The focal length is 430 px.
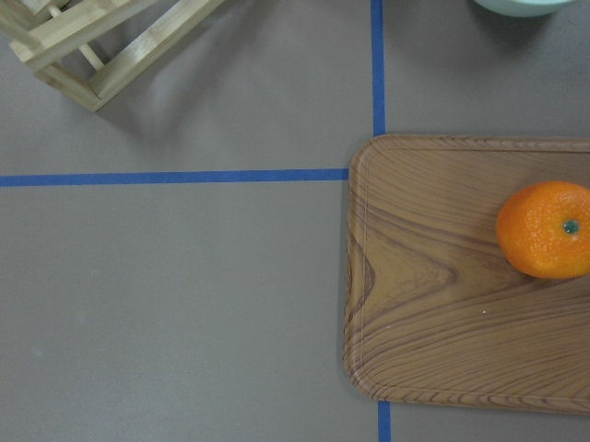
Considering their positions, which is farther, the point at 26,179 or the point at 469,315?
the point at 26,179

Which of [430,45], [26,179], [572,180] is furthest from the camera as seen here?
[26,179]

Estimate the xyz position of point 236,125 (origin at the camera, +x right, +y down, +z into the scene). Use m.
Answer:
(-0.052, -0.086, 0.376)

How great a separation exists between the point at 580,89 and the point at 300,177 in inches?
9.53

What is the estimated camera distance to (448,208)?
1.125 ft

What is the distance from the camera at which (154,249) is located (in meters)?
0.375

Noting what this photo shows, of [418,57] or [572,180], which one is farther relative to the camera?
[418,57]

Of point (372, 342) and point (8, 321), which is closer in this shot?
point (372, 342)

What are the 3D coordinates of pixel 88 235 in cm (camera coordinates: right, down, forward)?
(-18.4, 1.0, 38.1)

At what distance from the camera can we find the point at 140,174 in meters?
0.381

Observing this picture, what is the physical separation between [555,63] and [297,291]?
0.941ft

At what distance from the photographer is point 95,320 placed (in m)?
0.375

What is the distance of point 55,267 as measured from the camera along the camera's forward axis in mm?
382

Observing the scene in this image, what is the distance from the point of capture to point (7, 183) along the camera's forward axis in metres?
0.392

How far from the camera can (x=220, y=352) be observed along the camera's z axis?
36.3 cm

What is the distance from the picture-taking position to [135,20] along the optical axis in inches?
15.34

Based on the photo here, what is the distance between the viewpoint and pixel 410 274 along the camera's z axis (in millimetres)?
342

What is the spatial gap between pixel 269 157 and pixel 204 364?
0.185 meters

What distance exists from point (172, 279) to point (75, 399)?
135 mm

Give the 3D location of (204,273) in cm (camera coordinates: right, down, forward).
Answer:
(-7.9, 4.4, 37.0)

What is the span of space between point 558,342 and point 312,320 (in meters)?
0.191

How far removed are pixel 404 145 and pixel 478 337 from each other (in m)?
0.163

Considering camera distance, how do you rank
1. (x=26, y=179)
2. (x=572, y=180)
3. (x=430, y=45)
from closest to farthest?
(x=572, y=180) → (x=430, y=45) → (x=26, y=179)
